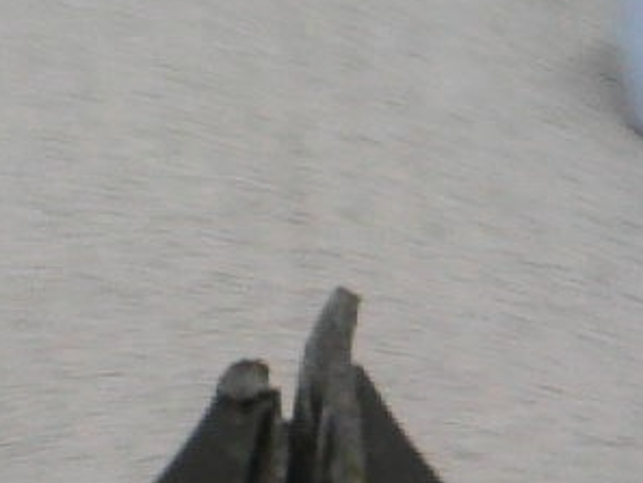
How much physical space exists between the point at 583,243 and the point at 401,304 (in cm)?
7.5

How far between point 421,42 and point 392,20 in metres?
0.026

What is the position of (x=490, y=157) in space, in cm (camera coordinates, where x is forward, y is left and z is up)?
(45.2, -7.2, 3.6)

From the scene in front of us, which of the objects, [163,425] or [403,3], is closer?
[163,425]

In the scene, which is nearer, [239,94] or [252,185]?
[252,185]

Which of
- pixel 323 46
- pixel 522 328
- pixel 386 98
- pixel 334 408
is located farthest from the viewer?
pixel 323 46

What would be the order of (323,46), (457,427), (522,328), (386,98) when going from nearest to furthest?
(457,427)
(522,328)
(386,98)
(323,46)

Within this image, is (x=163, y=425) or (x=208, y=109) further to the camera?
(x=208, y=109)

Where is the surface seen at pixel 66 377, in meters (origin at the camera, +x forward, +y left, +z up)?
(0.388, 0.093, -0.049)

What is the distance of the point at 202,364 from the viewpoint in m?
0.385

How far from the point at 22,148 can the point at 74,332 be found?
0.420 ft

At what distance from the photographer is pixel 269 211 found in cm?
44.3

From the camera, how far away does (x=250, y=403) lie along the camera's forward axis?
10.5 cm

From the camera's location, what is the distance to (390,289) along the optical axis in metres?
0.402

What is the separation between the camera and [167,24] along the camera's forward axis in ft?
1.838

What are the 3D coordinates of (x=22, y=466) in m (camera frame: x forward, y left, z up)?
(0.361, 0.101, -0.076)

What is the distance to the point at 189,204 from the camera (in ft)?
1.479

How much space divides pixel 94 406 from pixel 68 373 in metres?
0.021

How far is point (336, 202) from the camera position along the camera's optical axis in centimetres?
44.2

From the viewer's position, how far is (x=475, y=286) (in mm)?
398

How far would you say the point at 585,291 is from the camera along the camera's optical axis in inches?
15.36

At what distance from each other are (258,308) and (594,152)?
158mm

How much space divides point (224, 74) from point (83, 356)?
18.1 centimetres
